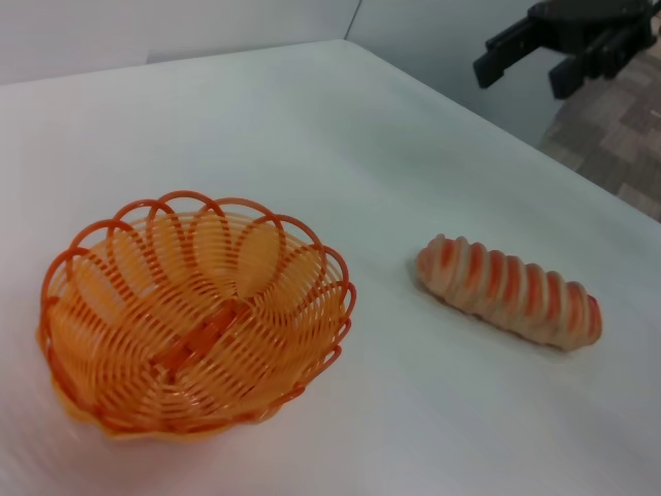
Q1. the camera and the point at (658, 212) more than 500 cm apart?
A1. No

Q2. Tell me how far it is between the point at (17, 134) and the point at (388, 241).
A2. The estimated distance from the point at (388, 241) to the point at (17, 134) is 27.3 cm.

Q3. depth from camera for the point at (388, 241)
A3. The distance from the camera to the point at (388, 241) is 49.5 cm.

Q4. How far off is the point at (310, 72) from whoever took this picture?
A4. In camera coordinates, the point at (310, 72) has a depth of 72.8 cm.

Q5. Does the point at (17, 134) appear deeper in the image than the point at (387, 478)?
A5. Yes

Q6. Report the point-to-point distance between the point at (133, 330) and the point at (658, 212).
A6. As the crow flies, the point at (133, 330) to the point at (658, 212) is 279.9 cm.

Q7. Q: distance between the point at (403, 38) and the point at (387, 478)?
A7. The actual distance between the point at (403, 38) and the point at (387, 478) is close to 69.7 cm.

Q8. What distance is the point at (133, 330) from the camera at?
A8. The camera is separated from the point at (133, 330) by 30.7 cm.

